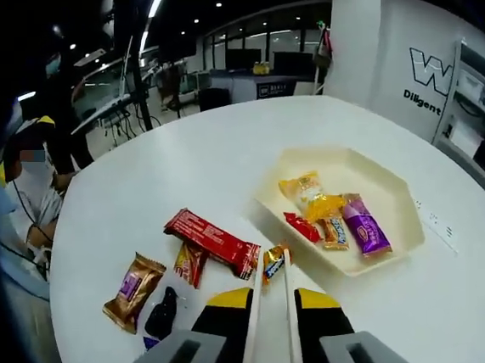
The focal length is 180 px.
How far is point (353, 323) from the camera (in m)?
0.124
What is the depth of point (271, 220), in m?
0.204
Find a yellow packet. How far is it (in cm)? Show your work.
Pixel: (304, 191)
Endpoints: (295, 178), (333, 216)
Span in pixels = sqrt((333 - 295)**2 + (216 - 178)**2) = 54 px
True span ~ 6.5 cm
Distance = focal length * true span / span in pixels = 180 * 6.5 / 54 = 21.7 cm
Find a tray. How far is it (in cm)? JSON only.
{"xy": [346, 170], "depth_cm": 27.1}
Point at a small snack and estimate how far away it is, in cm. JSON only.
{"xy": [370, 237], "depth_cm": 16.3}
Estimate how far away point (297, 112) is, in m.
0.506
